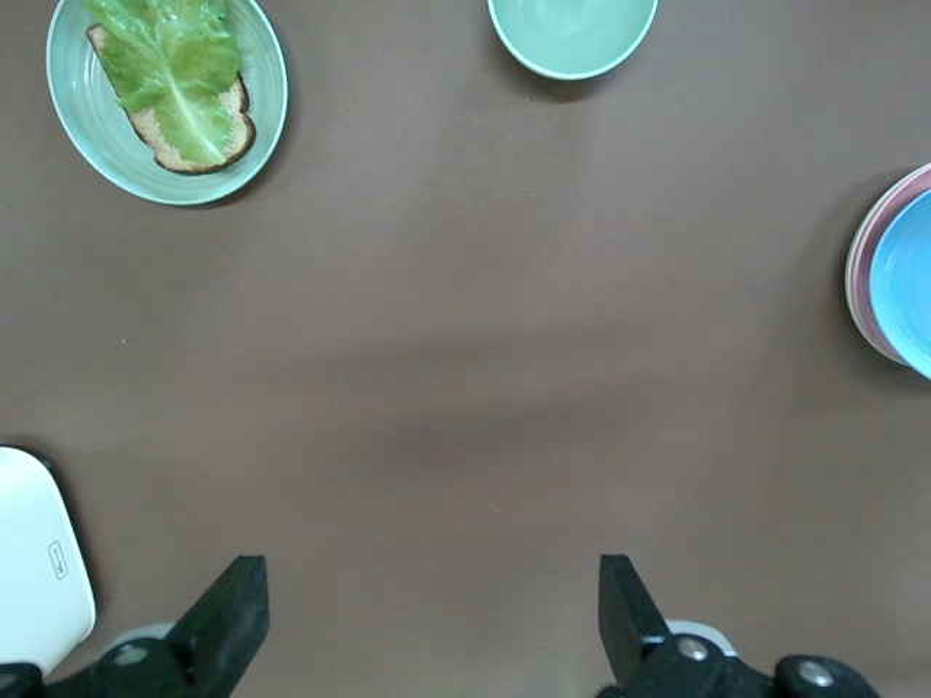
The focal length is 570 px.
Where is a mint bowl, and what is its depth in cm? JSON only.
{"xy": [570, 28], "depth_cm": 47.5}
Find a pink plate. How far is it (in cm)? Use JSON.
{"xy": [866, 277], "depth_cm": 51.6}
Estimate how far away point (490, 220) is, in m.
0.52
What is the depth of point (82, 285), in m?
0.53
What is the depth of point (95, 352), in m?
0.55
